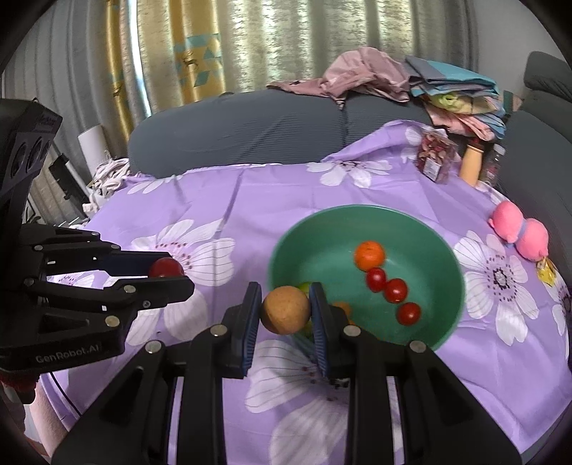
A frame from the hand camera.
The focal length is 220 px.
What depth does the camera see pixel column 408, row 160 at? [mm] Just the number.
518
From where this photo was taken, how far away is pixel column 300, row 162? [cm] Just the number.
60.6
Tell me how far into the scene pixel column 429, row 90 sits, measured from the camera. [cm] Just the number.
40.4
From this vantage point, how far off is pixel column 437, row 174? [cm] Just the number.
44.9
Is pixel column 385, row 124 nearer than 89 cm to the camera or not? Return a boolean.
true
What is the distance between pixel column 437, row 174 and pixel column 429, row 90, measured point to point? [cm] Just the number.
24.3
